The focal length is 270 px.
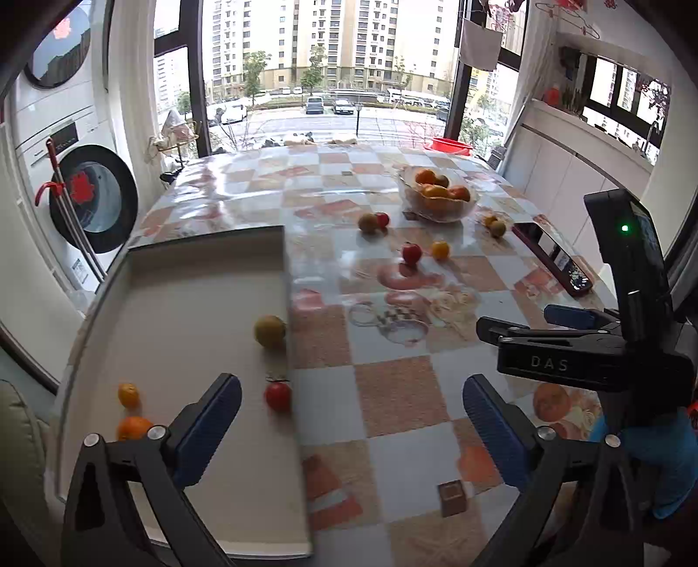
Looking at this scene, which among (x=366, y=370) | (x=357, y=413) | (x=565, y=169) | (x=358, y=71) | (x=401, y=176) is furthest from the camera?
(x=358, y=71)

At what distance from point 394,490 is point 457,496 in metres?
0.05

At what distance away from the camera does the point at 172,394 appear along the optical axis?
0.567 feet

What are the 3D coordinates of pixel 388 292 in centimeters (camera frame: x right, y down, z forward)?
(3.7, -0.6, 26.9)

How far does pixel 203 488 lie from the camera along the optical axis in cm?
12.9

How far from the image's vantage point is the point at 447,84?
4.751 ft

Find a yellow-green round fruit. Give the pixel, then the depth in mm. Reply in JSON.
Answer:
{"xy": [269, 330], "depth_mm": 201}

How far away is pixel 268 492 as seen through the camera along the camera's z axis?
137 millimetres

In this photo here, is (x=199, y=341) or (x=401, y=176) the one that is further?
(x=401, y=176)

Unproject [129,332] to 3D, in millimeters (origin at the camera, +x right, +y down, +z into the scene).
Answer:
(-228, 35, 205)

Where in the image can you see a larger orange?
(133, 428)

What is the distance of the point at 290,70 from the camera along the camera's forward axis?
1.52 metres

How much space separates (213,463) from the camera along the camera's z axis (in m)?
0.14

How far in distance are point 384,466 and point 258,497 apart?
0.291ft

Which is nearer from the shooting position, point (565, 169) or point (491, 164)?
point (565, 169)

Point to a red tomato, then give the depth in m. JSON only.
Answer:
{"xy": [278, 396], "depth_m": 0.170}

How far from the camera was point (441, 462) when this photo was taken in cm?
15.8

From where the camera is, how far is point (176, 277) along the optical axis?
0.855ft

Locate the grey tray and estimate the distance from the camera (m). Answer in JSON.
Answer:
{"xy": [183, 314], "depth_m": 0.228}

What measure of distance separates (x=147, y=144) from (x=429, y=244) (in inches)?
66.09

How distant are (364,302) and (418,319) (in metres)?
0.06
